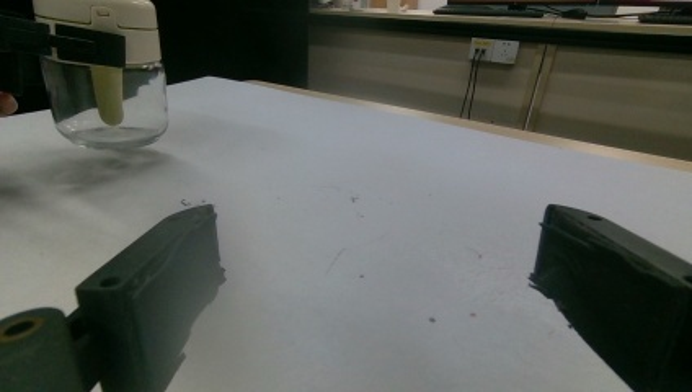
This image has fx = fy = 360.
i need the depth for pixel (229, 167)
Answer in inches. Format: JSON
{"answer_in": 12.9}

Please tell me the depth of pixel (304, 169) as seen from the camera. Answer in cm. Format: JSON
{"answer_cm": 32.8}

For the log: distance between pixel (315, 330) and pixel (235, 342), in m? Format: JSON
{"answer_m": 0.038}

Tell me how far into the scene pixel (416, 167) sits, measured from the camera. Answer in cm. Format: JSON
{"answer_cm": 33.4}

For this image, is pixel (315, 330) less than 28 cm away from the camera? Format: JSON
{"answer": true}

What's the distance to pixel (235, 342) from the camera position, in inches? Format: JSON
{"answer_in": 6.5}

